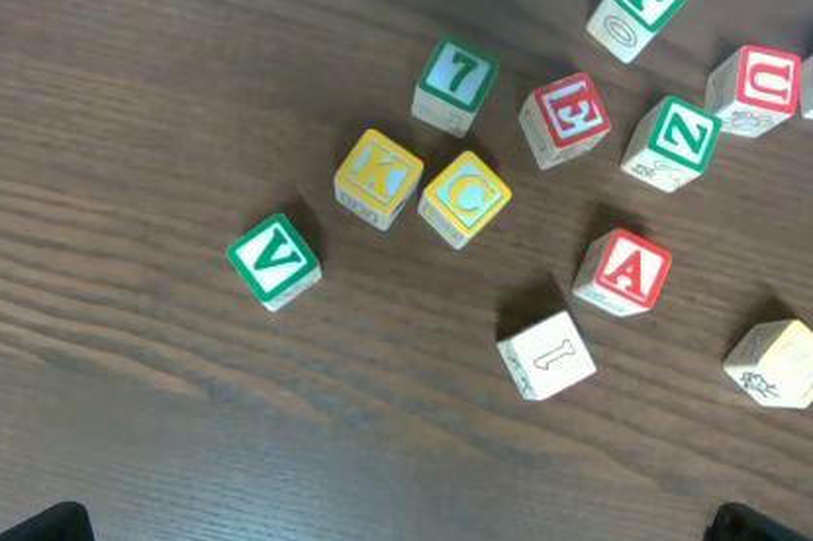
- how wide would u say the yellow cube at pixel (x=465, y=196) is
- around 3.7 centimetres
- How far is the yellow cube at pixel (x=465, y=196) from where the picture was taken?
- around 28.3 centimetres
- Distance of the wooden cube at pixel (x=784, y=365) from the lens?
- around 28.5 centimetres
